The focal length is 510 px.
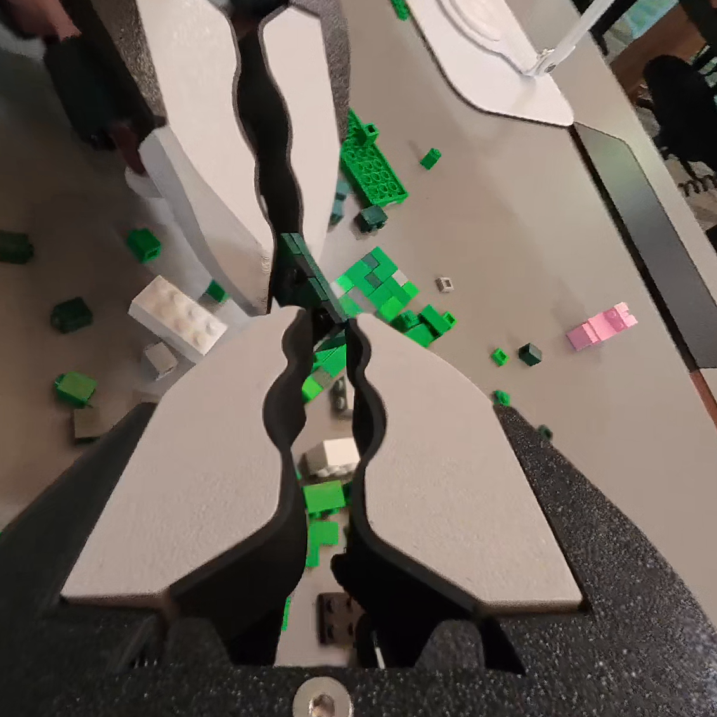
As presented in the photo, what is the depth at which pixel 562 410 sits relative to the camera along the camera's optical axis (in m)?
0.301

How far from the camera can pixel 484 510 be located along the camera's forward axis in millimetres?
76

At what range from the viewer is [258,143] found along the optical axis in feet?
0.526

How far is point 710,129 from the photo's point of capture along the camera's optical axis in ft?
6.234

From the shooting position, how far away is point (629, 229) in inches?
18.07

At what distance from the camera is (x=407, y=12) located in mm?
406

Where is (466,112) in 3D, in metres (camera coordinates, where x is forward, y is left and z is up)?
(0.395, -0.080, 0.188)

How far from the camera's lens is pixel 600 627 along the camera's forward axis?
0.062 meters

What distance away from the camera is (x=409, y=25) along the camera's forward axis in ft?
1.330

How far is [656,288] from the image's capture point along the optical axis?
0.438 m

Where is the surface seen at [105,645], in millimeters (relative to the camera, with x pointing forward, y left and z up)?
(56, 29, -32)

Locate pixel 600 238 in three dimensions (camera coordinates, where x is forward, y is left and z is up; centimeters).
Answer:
(42.2, -19.0, 9.7)
